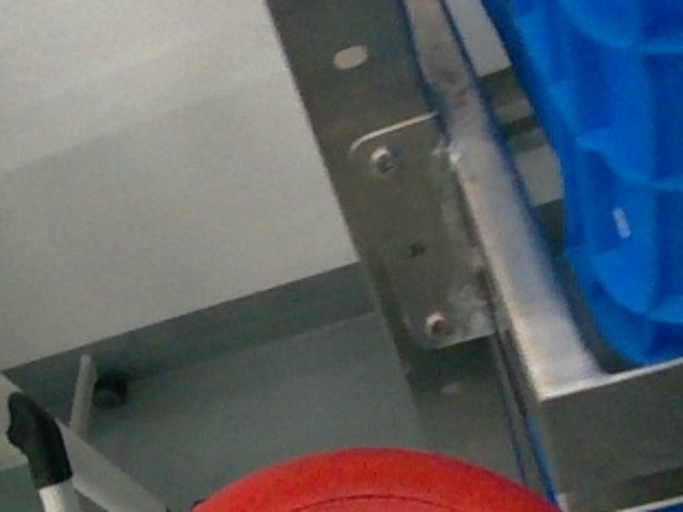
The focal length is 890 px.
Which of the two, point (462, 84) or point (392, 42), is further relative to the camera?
point (462, 84)

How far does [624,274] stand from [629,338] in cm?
2.3

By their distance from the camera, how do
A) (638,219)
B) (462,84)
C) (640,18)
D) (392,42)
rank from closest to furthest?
(640,18)
(638,219)
(392,42)
(462,84)

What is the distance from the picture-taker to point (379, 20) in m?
0.35

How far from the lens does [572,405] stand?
0.29 m

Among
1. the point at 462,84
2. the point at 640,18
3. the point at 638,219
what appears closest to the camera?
the point at 640,18

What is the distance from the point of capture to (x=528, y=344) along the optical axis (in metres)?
0.31

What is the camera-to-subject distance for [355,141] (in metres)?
0.39

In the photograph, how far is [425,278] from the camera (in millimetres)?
438

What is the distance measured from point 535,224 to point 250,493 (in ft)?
0.96

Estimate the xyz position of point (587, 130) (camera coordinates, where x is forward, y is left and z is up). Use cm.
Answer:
(27.8, -7.4, 3.7)

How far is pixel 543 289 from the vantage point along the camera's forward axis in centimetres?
32.0

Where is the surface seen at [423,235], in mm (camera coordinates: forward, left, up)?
(422, -37, 9)

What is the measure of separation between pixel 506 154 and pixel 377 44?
0.244 feet

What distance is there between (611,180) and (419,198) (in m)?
0.13

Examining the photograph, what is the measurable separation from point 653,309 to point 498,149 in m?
0.12

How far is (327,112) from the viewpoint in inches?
15.02

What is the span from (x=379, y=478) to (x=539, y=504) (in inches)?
0.52

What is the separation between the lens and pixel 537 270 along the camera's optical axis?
328 millimetres

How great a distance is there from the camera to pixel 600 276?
313 millimetres

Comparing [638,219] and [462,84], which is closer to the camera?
[638,219]

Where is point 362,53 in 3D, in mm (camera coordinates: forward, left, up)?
(365, -7, 81)
